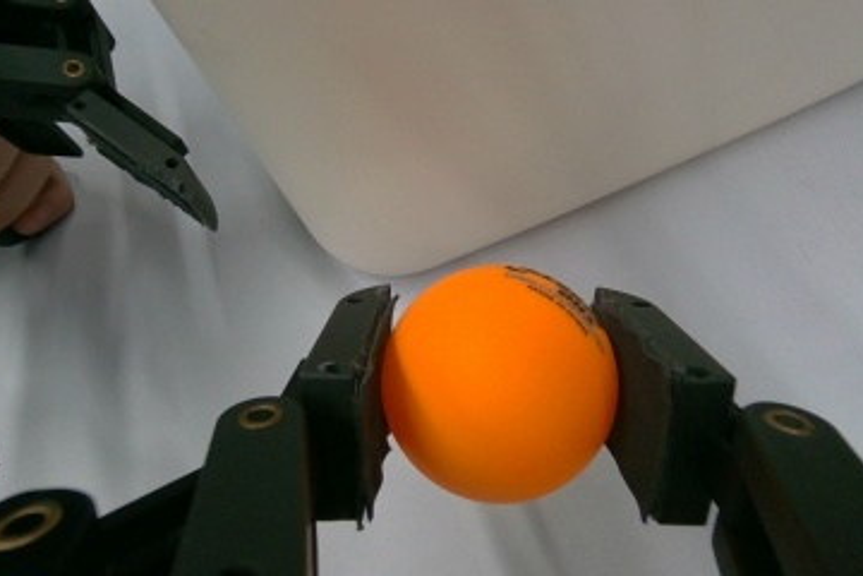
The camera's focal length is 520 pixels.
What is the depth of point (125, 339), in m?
0.192
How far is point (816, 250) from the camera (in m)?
0.173
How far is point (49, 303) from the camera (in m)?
0.204
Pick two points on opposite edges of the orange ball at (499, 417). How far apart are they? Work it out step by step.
True size ≈ 3.3 cm
Endpoints: (499, 265), (499, 502)
Size in pixels = 502 - 265 = 237 px
